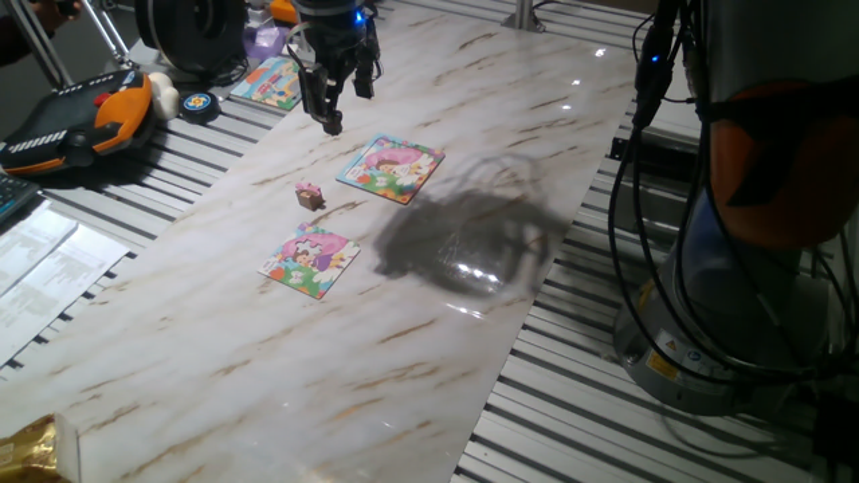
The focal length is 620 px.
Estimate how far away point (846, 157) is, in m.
0.451
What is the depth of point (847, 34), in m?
0.425
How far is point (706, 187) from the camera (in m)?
0.528
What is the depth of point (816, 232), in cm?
47.8
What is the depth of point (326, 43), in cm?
71.4
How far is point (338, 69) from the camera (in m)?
0.752
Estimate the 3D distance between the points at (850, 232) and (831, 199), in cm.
3.7
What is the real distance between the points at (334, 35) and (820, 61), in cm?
48.3
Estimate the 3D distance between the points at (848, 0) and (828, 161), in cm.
11.1
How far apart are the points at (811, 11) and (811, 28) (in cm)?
1.2
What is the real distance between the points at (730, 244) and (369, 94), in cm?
51.3
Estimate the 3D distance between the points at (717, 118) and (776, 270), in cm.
13.8
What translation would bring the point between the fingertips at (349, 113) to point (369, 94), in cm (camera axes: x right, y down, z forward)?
2.5, -3.0, 1.9
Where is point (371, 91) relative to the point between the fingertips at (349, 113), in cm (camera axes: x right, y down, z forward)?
2.8, -3.2, 1.4
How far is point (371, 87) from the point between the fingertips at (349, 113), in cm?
4.7
